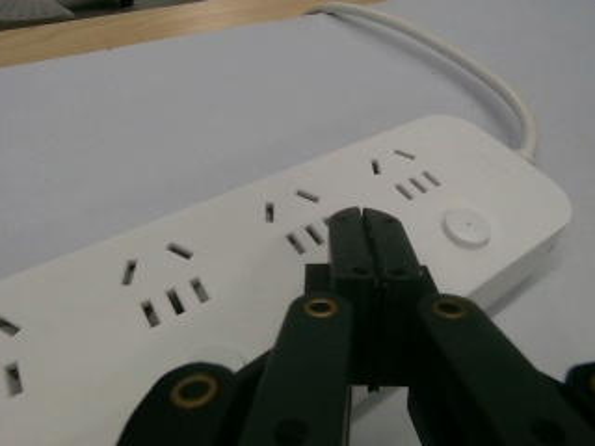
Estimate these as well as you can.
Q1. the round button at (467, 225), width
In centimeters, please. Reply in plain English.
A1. The round button at (467, 225) is approximately 1.4 centimeters in width.

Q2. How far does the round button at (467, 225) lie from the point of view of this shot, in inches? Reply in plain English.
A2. The distance between the lens and the round button at (467, 225) is 4.9 inches.

